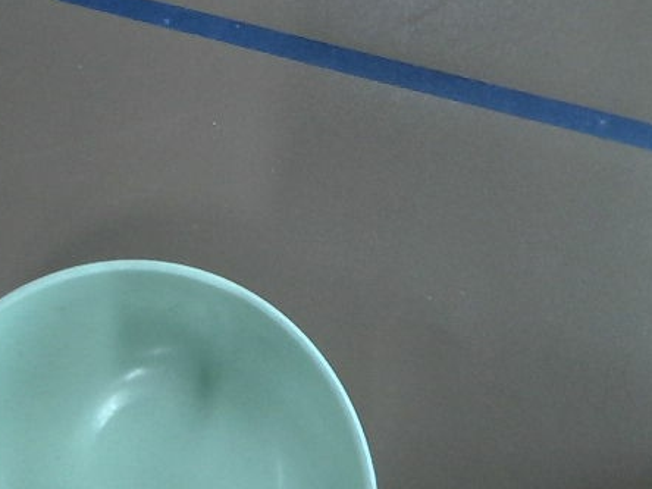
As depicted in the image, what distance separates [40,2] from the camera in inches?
10.20

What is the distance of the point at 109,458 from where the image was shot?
22.8 centimetres

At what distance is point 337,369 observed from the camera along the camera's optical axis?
24.1cm

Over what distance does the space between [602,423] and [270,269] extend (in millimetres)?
124

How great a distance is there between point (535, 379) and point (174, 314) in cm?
12.5

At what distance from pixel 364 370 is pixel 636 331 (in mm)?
95

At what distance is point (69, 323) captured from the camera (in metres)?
0.204

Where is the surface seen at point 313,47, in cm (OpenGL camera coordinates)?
(-0.5, 7.6, -25.7)

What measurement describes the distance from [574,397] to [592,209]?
6.6cm

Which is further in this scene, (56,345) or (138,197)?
(138,197)

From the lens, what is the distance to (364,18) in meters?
0.259

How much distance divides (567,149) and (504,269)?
0.167 ft

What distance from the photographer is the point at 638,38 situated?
10.20 inches

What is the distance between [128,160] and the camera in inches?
9.85

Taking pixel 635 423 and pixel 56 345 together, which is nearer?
pixel 56 345

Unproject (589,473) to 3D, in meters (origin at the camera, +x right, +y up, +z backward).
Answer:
(0.088, -0.076, -0.237)

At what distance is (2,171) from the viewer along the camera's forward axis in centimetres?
24.9

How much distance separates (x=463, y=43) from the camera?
0.847 feet

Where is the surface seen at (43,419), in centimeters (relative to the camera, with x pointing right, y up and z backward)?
(-9.1, -5.6, -21.7)

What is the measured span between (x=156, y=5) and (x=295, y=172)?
8.8 cm
